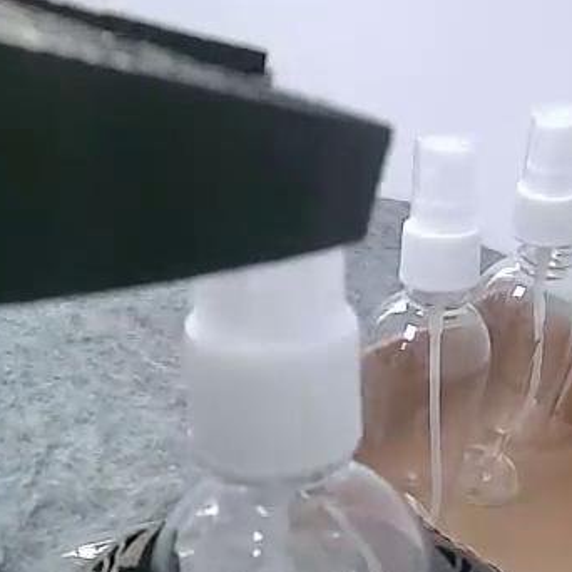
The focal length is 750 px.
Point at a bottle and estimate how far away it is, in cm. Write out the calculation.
Position in the image: (429, 342)
Endpoints: (376, 315), (489, 340)
Apparent span = √((489 - 376)² + (340 - 315)²) = 116 px
Actual span ≈ 3.6 cm
Depth = focal length · actual span / apparent span = 750 · 3.6 / 116 = 23.3 cm
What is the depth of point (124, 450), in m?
0.308
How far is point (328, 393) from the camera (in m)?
0.097
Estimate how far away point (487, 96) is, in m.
0.477
